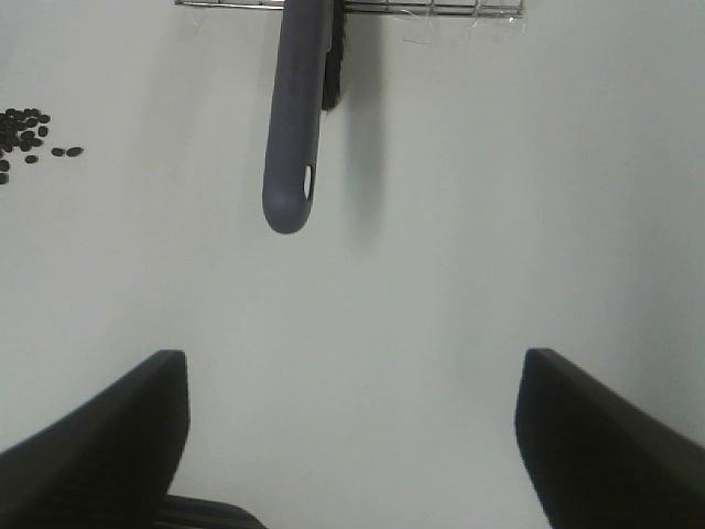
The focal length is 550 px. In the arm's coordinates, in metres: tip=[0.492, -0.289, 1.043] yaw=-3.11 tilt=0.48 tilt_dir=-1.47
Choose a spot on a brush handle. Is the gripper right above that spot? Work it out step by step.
Brush handle: at (306, 21)
Where the gripper would land: (357, 332)
Gap right in the image: about -0.033 m
Gap up in the image: about 0.192 m
Image right, in the arm's axes = (cos(yaw), sin(yaw)) = (cos(-3.11), sin(-3.11)) = (-1.000, -0.032)
Image up, in the arm's axes = (-sin(yaw), cos(yaw)) = (0.032, -1.000)
Move = gap right * image right + gap up * image up = -0.033 * (-1.000, -0.032) + 0.192 * (0.032, -1.000) = (0.039, -0.191) m
New position = tip + move = (0.492, -0.289) + (0.039, -0.191) = (0.531, -0.480) m
Distance to move = sqrt(0.039^2 + (-0.191)^2) = 0.195 m
Lined up (within 0.02 m)? 0.195 >= 0.02, so no
